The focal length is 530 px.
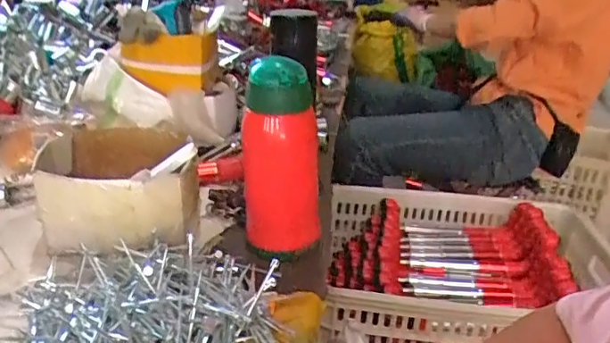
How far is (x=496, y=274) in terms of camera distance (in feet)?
3.83

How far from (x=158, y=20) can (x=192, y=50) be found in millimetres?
72

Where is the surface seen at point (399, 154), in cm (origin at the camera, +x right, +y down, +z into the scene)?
(26.4, -4.9, 149.0)

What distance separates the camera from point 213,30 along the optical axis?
81.1 cm

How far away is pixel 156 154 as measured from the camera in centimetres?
68.4

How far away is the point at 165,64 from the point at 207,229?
271mm

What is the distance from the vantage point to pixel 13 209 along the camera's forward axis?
0.65 metres

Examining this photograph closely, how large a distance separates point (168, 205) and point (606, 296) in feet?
1.33

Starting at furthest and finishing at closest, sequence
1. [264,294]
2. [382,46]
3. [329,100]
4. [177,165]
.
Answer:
[382,46], [329,100], [177,165], [264,294]

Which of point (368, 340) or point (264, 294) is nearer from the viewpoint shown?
point (264, 294)

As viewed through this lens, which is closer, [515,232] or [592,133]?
[515,232]

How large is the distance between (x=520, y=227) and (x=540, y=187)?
657mm

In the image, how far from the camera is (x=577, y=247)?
1210 mm

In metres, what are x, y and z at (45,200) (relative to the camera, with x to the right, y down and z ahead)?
(-0.279, 0.031, 0.572)

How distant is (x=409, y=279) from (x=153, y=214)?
28.78 inches

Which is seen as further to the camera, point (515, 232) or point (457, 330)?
point (515, 232)

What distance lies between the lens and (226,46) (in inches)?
52.28

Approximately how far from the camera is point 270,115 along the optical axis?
20.20 inches

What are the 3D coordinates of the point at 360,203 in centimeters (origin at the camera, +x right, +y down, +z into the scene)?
(14.4, 8.2, 137.0)

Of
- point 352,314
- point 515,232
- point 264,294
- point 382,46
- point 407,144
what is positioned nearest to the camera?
point 264,294

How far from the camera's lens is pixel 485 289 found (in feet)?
3.73

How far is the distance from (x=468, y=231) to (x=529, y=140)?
1.073ft

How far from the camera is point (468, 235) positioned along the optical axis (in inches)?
51.51
